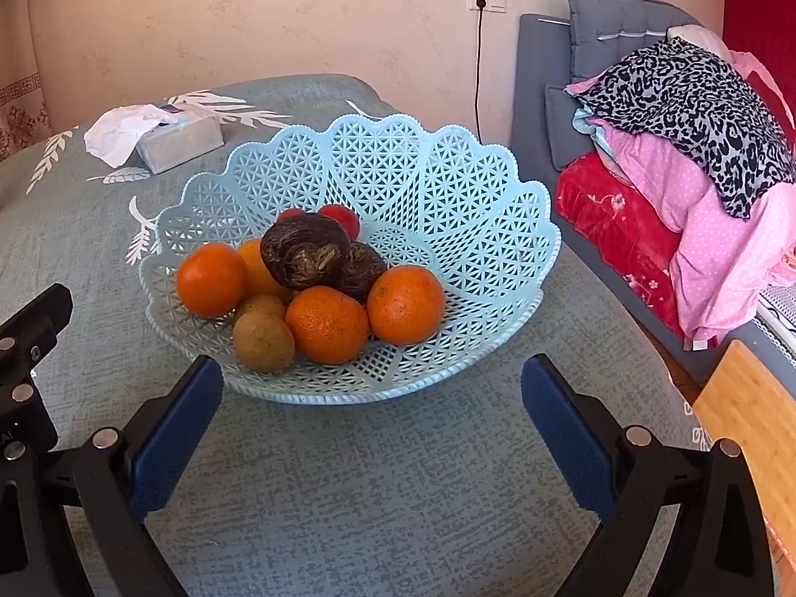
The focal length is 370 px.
In the image, is the light blue lattice basket seen at (445, 203) up or down from the orange seen at (330, 324)? Return JSON.
Answer: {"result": "up"}
Pick the dark fruit seen at (306, 249) as your reference: is the light blue lattice basket seen at (445, 203) to the left or to the right in the frame? Return JSON.
Answer: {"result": "right"}
Would a robot that picked up the orange seen at (330, 324) and carried it to the light blue lattice basket seen at (445, 203) need to move it farther from the camera or closer to the camera? Return JSON.
Answer: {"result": "farther"}
I need to know whether the orange seen at (330, 324) is too wide for fingers that open to 0.02 meters. Is it? Return JSON.
Answer: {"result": true}
Is a finger opening of 0.07 meters too small for the dark fruit seen at (306, 249)? Return JSON.
Answer: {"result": false}
